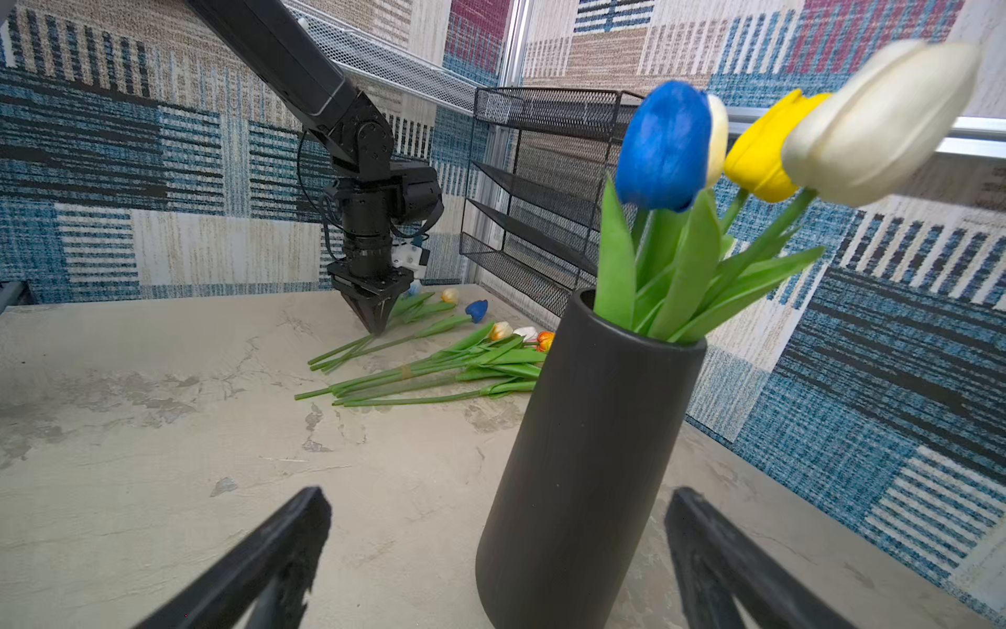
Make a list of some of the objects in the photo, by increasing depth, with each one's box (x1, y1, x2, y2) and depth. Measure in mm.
- white tulip: [782, 40, 981, 207], 105 mm
- blue tulip: [615, 81, 713, 212], 127 mm
- white tulip: [706, 94, 729, 187], 136 mm
- yellow tulip: [725, 89, 830, 203], 162 mm
- black vase: [476, 289, 706, 629], 181 mm

